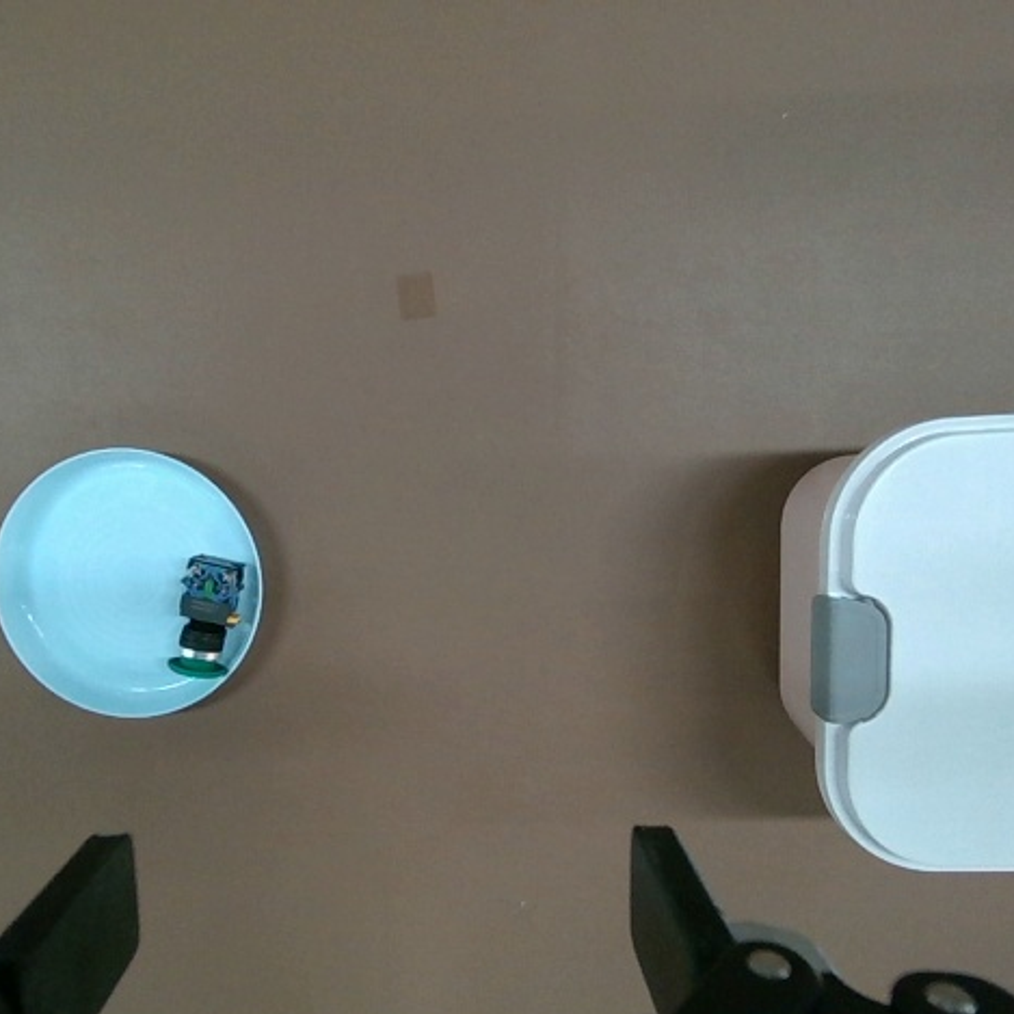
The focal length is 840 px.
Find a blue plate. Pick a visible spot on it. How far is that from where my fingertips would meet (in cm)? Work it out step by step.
Where the fingertips would meet: at (388, 845), depth ≈ 16.4 cm
Blue plate: at (100, 535), depth ≈ 57.8 cm
Forward = object depth − fingertip depth = 57.8 − 16.4 = 41.4 cm
Right of the fingertips ≈ -22.6 cm
Down from the fingertips ≈ -5.8 cm
Total distance = √(forward² + right² + down²) = √(41.4² + (-22.6)² + (-5.8)²) = 47.5 cm
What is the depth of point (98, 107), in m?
0.55
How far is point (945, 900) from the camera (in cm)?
58.7
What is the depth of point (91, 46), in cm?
54.6
